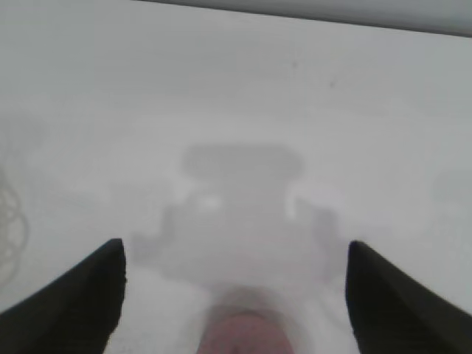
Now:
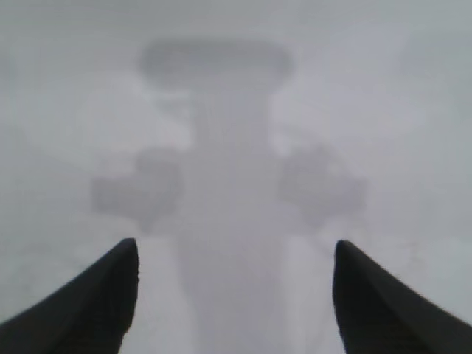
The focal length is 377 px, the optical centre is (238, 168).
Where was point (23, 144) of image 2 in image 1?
[192, 227]
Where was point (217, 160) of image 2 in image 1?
hidden
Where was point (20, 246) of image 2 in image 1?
[164, 318]
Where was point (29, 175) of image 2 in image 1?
[190, 254]
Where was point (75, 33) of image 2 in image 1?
[256, 146]
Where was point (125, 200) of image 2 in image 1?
[269, 293]
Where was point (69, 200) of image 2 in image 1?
[220, 283]
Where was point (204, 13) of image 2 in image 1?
[367, 147]
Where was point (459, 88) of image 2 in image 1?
out of view
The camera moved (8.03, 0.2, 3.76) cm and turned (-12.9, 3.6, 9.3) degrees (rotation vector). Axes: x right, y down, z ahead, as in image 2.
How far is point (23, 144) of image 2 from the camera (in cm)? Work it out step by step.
In image 1: (192, 227)
Lens distortion: small
With the camera's turn undone = (192, 227) rotated by (12.9, -3.6, -9.3) degrees = (172, 151)
Shift in x = 172 - 23 = 149 px
Pixels from centre = 172 - 238 = -66 px
Depth = (focal length * move right - pixels from centre * move ahead) / shift = (377 * 8.03 - (-66) * 3.76) / 149 = (3027.31 - (-248.16)) / 149 = 3275.47 / 149 = 22.0 cm
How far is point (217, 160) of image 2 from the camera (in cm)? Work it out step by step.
In image 1: hidden, so can't triangulate
Depth ~ 21.9 cm
